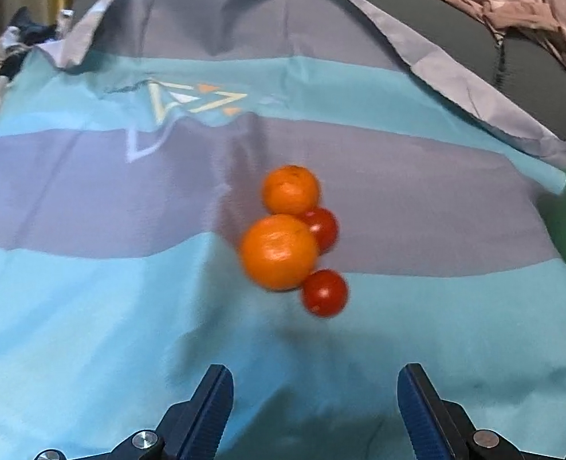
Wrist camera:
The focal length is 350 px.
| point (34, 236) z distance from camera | 0.221 metres. |
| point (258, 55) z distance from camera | 0.503 metres. |
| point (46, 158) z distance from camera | 0.289 metres. |
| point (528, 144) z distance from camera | 0.432 metres. |
